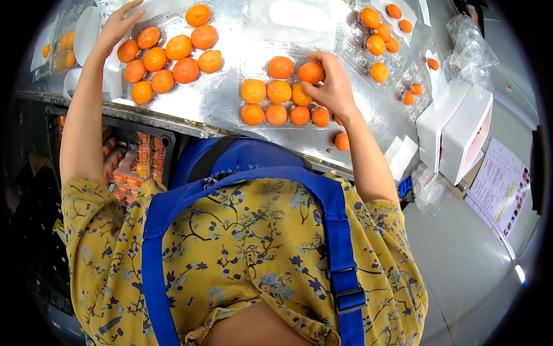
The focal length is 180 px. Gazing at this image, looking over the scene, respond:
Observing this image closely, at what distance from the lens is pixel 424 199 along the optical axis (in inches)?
27.67

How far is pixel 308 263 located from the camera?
0.466 ft

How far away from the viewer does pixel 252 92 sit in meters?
0.321

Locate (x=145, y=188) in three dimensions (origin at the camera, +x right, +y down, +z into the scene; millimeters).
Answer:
(-174, 23, 193)

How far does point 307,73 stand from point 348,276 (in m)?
0.317

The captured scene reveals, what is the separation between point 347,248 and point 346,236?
13 mm

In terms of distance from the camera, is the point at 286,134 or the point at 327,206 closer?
the point at 327,206

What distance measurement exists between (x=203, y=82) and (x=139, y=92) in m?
0.142

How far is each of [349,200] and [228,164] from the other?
0.191 metres

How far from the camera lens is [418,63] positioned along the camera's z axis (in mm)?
359

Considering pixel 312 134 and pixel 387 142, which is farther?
pixel 387 142

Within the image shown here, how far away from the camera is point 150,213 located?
14.0 centimetres

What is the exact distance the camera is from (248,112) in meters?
0.356

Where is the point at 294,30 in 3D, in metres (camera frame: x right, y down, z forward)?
(0.044, -0.297, 0.284)

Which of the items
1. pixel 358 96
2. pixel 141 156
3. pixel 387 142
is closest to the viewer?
pixel 141 156

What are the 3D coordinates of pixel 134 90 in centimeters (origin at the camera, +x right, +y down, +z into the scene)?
(-28.5, -16.6, 25.0)

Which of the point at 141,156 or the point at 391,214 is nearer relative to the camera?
the point at 391,214

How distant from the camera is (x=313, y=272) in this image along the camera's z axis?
0.447 feet

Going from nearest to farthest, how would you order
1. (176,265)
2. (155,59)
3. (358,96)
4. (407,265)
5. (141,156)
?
(176,265)
(407,265)
(155,59)
(141,156)
(358,96)

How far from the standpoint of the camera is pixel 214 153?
332 mm

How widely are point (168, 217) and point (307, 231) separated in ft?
0.419

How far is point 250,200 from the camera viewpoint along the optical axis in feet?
0.632

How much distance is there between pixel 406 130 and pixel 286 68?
1.758 ft
